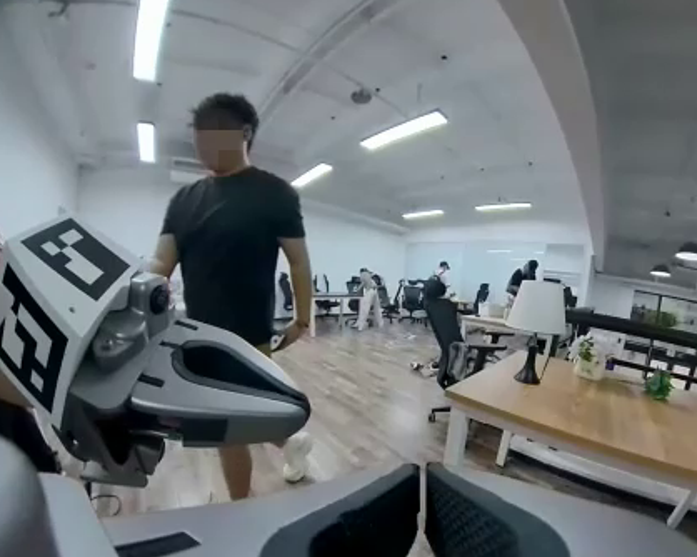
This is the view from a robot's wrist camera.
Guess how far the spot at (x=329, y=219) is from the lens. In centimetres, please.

703 cm.

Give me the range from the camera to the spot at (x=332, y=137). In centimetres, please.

501 cm.

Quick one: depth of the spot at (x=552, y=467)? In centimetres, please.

96 cm.

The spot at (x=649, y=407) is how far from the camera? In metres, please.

0.38 m.

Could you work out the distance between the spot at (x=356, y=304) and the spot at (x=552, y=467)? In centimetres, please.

566 cm.

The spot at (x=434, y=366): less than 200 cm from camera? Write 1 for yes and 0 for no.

0

